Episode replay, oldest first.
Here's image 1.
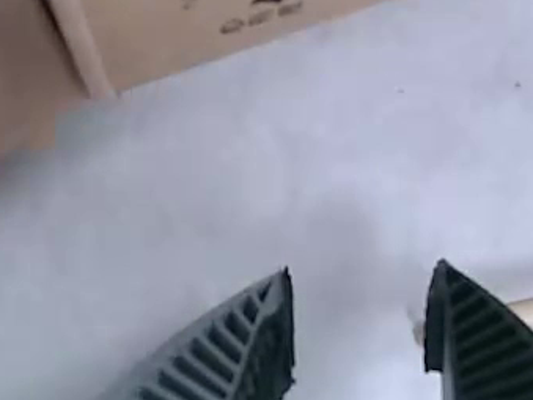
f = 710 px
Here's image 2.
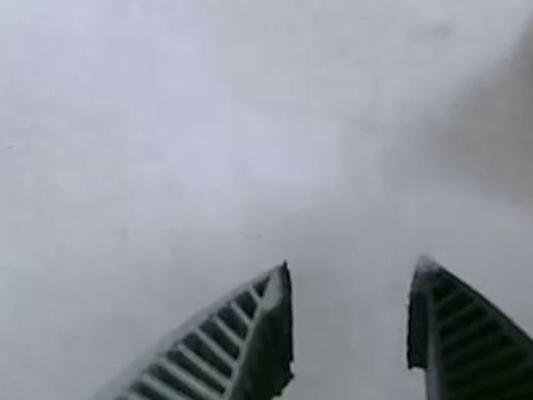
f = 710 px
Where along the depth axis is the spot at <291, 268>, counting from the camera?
approximately 18.6 cm
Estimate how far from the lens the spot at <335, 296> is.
approximately 18.3 cm
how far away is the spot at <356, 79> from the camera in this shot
approximately 19.0 cm
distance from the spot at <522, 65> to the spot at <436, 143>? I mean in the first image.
approximately 2.2 cm
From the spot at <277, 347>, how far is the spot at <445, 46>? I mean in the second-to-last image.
approximately 6.2 cm
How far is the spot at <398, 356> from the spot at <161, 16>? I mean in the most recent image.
approximately 11.4 cm
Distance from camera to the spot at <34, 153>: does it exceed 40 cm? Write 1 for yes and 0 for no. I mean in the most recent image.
0
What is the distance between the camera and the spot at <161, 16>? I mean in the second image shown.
approximately 20.5 cm
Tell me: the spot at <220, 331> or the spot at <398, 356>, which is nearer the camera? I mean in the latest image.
the spot at <220, 331>
